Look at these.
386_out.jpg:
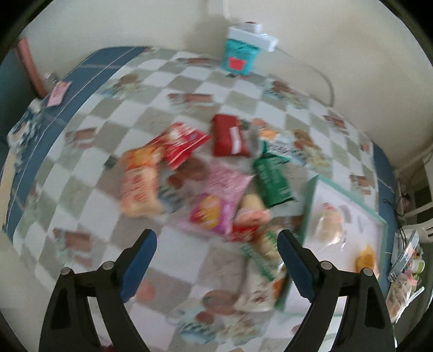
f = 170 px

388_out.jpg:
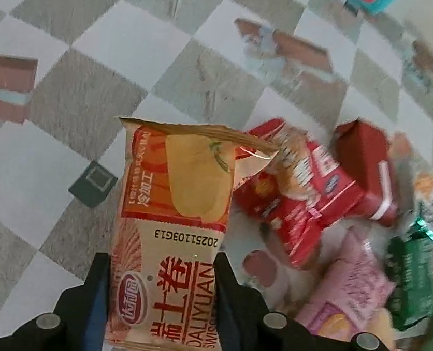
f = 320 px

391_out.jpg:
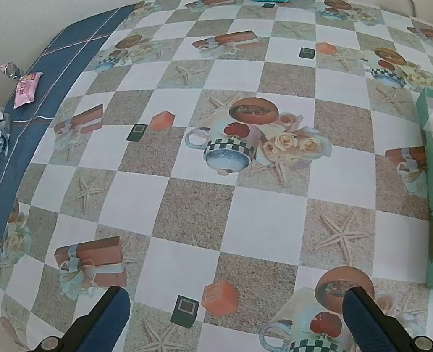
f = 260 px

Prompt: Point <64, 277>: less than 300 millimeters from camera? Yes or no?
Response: yes

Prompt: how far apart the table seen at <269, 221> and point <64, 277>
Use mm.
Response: about 222 millimeters

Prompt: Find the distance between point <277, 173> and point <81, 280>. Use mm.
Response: about 224 millimeters

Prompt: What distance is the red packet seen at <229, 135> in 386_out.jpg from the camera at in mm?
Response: about 248 millimeters

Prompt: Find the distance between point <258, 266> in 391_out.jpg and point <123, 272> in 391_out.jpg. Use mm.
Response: about 125 millimeters

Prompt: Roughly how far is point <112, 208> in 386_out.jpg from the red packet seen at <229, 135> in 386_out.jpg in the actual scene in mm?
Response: about 208 millimeters

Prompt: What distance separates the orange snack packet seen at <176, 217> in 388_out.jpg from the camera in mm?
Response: about 103 millimeters

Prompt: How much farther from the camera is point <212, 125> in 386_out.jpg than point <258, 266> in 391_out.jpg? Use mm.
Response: 84 millimeters

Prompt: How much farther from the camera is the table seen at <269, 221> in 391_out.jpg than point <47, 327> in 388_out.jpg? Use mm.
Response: 152 millimeters

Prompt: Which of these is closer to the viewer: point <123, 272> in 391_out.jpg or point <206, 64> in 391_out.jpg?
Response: point <123, 272> in 391_out.jpg

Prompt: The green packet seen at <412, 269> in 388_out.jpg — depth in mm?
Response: about 216 millimeters

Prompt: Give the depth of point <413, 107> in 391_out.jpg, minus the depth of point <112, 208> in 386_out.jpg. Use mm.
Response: 37 millimeters

